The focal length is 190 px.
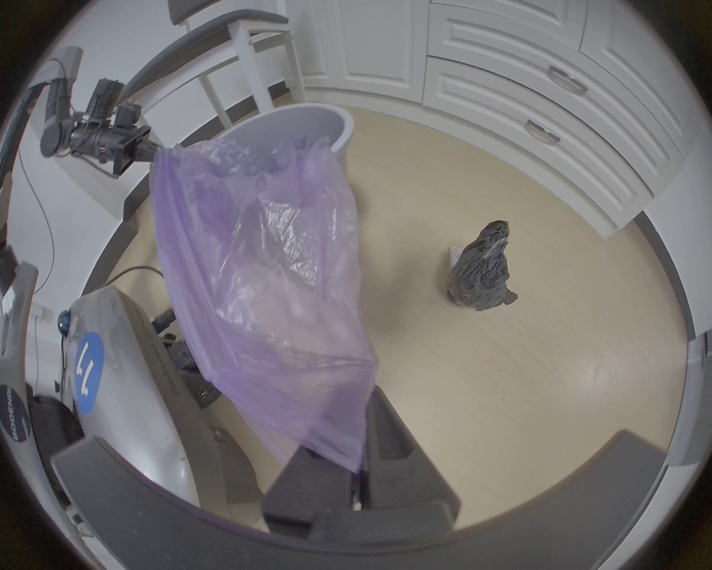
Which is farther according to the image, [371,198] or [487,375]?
[371,198]

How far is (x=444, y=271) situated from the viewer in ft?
1.17

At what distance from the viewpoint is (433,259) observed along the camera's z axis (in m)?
0.37

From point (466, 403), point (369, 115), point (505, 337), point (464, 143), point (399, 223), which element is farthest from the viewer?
point (369, 115)

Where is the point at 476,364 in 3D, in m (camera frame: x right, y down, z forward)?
(0.210, 0.137, 0.288)

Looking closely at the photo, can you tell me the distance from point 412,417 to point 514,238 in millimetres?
446

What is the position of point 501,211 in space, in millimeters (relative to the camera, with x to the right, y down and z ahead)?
(375, -190, 403)

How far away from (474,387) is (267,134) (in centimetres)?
55.2

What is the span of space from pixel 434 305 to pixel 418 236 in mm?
151

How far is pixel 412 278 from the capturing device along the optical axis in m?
0.36

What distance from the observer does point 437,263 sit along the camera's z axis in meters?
0.36

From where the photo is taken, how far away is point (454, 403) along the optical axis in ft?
0.88

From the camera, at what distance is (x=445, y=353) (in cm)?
30.1

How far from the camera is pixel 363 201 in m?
0.44

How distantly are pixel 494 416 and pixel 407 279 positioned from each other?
30.1 cm

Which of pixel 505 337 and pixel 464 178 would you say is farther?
pixel 464 178

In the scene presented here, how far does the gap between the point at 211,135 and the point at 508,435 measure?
1.64 m

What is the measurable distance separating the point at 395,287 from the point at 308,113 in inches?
12.80

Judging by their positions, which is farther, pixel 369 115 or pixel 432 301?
pixel 369 115

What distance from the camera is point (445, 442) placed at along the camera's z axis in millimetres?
245

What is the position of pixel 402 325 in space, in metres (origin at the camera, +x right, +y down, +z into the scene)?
(0.081, 0.069, 0.326)

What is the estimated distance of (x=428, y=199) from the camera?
429 millimetres

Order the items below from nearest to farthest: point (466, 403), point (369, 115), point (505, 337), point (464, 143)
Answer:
point (466, 403) < point (505, 337) < point (464, 143) < point (369, 115)
